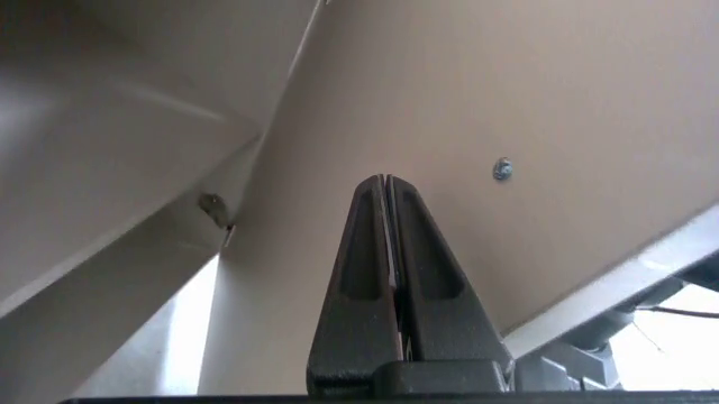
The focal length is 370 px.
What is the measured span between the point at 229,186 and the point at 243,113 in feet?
0.360

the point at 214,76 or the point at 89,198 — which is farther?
the point at 214,76

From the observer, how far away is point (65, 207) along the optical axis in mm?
297

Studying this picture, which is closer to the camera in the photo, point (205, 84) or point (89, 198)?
point (89, 198)

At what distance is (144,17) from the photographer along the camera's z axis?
1.328 feet

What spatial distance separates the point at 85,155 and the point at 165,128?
0.084m

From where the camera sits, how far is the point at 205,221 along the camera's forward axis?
54.2 cm

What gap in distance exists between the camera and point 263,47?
383mm

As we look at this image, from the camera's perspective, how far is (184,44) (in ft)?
1.335

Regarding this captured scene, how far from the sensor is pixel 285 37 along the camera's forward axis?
1.214 feet

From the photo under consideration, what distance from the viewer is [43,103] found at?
34.7 cm

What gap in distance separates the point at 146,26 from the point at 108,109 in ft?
0.351

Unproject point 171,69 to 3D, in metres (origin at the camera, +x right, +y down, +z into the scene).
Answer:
(-0.217, -0.161, 0.429)

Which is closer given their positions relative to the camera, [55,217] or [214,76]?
[55,217]

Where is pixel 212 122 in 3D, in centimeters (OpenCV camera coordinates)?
(-16.6, -9.7, 42.4)

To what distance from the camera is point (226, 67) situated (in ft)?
1.339

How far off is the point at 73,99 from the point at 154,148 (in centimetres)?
9.0
